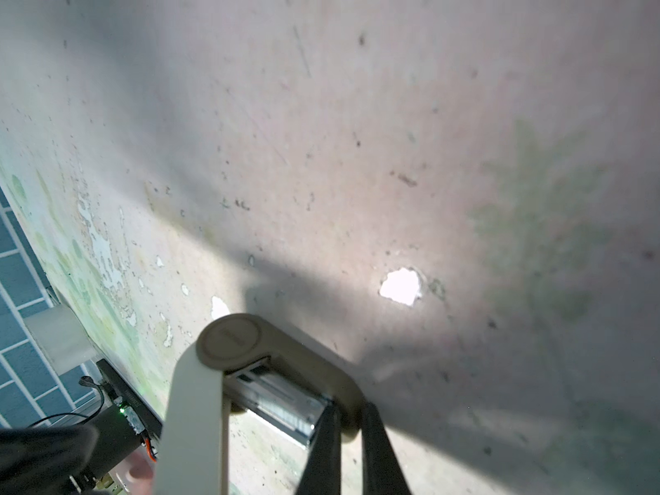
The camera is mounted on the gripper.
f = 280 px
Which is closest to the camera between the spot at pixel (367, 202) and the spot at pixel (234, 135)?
spot at pixel (367, 202)
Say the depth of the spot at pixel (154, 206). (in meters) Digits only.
0.140
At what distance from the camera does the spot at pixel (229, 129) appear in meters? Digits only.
0.089
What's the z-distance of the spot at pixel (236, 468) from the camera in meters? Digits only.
0.226
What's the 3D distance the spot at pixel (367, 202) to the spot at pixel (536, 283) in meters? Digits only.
0.039
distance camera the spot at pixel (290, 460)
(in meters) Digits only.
0.153
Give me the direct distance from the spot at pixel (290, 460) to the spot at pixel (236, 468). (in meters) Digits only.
0.107
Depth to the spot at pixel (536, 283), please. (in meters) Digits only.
0.051
